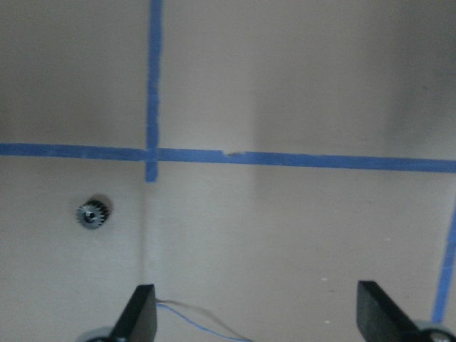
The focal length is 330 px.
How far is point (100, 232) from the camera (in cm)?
29.0
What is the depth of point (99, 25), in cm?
25.4
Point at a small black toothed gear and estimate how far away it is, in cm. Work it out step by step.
Pixel: (92, 214)
Edges: (83, 204), (102, 224)
Size in pixels = √((102 − 83)² + (224 − 204)²) = 28 px
Actual size ≈ 2.3 cm
Depth = focal length × actual size / size in pixels = 330 × 2.3 / 28 = 27.1 cm
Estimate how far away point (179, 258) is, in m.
0.30
